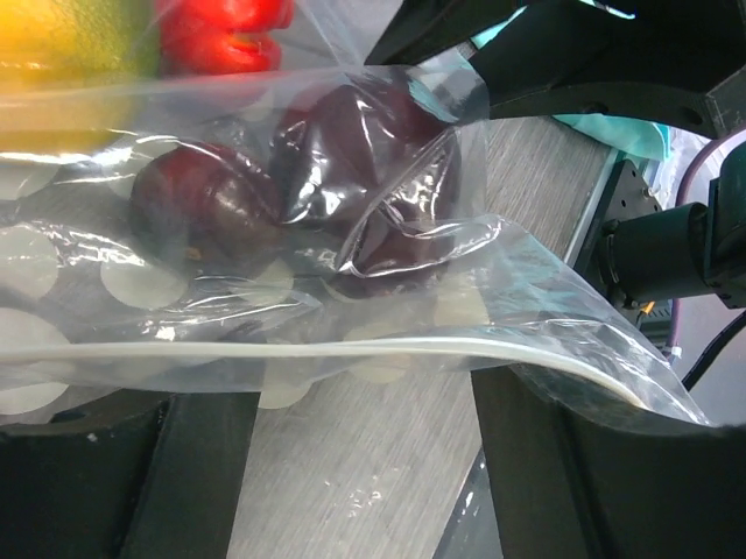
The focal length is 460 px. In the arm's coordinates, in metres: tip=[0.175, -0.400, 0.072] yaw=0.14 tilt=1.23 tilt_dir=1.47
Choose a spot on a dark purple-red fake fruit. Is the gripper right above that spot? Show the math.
Dark purple-red fake fruit: pixel (366, 163)
Spot straight below the gripper: (293, 350)
Offset right in the picture ≈ -0.004 m
Offset up in the picture ≈ 0.058 m
Picture right, in the arm's axes = (cos(yaw), sin(yaw)) = (cos(0.14), sin(0.14)) = (0.990, 0.140)
Picture up, in the arm's axes = (-sin(yaw), cos(yaw)) = (-0.140, 0.990)
Move = offset right × picture right + offset up × picture up = -0.004 × (0.990, 0.140) + 0.058 × (-0.140, 0.990) = (-0.012, 0.057) m
Goal = tip + move = (0.175, -0.400) + (-0.012, 0.057) = (0.163, -0.343) m
Distance to move = √((-0.012)² + 0.057²) = 0.058 m
Lined up (within 0.02 m)? 0.058 ≥ 0.02, so no
